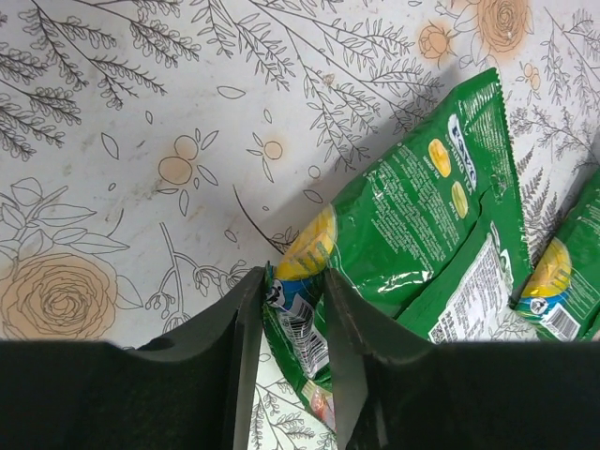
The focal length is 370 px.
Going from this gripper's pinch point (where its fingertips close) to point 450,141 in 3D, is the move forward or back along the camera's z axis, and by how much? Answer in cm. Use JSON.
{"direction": "forward", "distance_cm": 2.2}

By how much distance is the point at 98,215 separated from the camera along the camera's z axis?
134 mm

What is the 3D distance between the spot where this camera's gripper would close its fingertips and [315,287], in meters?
0.015

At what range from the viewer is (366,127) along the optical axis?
0.178 metres

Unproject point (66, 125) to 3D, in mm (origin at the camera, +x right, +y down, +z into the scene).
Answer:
(-82, -37, 125)

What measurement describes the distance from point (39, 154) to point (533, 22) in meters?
0.267

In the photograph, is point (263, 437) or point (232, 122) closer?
point (232, 122)

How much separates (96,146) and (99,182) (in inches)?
0.50

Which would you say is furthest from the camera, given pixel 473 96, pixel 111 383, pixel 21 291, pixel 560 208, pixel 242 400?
pixel 560 208

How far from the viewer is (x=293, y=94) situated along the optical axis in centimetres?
15.9

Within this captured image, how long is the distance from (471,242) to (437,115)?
65 millimetres

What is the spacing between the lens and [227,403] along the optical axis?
70mm

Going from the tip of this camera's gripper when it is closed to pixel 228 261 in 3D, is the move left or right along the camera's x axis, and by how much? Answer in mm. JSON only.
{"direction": "left", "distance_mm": 28}

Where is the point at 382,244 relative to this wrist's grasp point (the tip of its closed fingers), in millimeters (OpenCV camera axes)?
(38, -13, 5)

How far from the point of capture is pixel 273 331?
139mm

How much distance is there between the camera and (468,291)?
0.183m

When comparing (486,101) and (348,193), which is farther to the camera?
(486,101)

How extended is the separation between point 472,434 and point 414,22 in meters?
0.198

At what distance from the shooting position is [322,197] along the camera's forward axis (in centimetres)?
17.3

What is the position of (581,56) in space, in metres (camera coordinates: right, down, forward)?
(0.188, -0.117, 0.242)

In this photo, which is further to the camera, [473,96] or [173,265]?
[473,96]

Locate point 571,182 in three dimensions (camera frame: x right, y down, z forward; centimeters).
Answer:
(19.4, -3.4, 25.9)

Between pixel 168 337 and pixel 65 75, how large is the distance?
10.1cm

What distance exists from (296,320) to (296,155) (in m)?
0.073

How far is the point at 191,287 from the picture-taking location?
0.153 metres

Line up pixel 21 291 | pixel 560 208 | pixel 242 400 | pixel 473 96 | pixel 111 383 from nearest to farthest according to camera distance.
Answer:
pixel 111 383 < pixel 242 400 < pixel 21 291 < pixel 473 96 < pixel 560 208

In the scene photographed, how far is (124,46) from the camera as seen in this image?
0.129m
